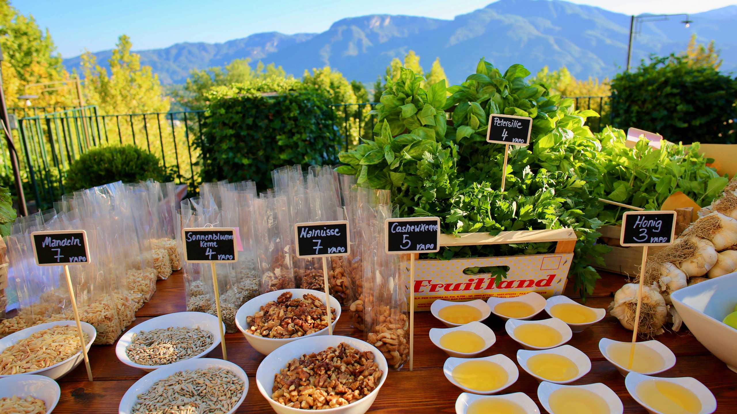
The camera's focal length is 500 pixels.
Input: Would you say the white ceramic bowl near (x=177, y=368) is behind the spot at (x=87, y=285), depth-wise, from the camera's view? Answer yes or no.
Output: no
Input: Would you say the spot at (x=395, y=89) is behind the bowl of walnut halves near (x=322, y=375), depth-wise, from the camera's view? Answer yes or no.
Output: yes
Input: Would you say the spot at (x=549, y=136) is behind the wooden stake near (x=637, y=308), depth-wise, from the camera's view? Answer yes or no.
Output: yes
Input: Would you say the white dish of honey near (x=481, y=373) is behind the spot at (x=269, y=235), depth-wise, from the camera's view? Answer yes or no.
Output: no
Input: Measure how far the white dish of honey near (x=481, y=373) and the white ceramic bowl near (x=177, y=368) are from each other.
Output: 43.5 cm
